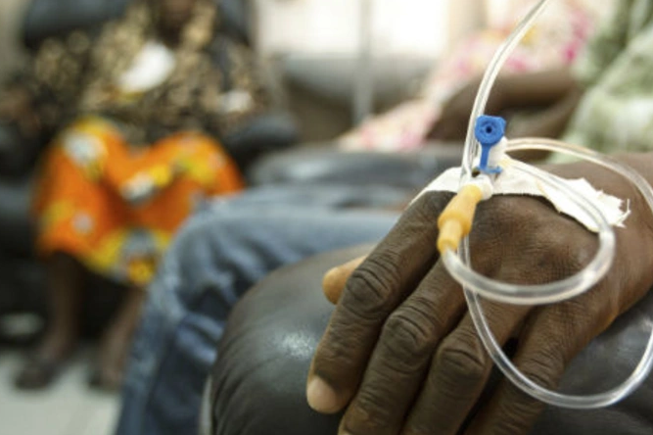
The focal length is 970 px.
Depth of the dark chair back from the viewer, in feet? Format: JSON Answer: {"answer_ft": 8.4}
